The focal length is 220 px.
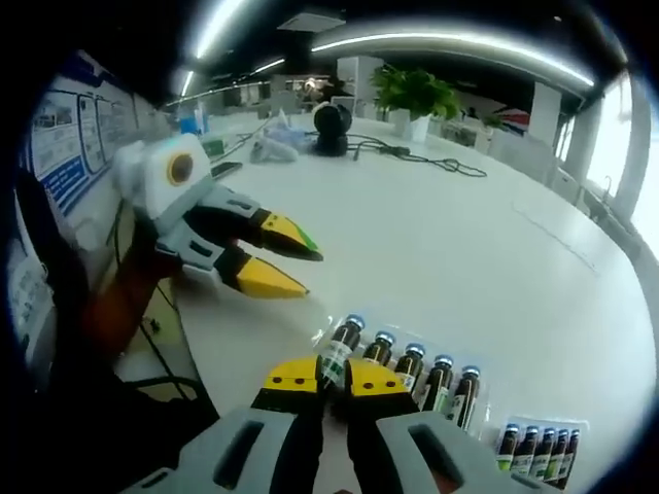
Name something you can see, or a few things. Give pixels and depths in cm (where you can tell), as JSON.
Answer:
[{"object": "clear tray", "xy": [484, 373]}, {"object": "white table", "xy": [432, 237], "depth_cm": 26.9}]

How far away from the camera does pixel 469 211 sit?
333 mm

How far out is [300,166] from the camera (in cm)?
45.5

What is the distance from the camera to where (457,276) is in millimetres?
217

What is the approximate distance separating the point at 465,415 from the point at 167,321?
26.5 centimetres

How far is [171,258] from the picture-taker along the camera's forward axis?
5.28 inches

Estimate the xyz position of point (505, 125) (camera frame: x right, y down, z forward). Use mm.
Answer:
(3370, -2632, 2935)

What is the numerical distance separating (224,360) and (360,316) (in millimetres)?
119

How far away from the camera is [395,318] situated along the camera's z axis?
179 mm

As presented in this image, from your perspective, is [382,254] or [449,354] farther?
[382,254]

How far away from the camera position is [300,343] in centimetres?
15.9

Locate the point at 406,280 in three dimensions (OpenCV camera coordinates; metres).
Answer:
(0.065, 0.028, 0.211)

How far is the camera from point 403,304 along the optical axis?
19.0 centimetres

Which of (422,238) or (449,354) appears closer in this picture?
(449,354)

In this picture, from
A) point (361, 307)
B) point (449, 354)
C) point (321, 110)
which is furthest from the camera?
point (321, 110)

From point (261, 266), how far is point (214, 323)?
3.16 inches

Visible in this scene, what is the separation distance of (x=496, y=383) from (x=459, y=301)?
3.66 inches

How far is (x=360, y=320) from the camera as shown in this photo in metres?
0.170
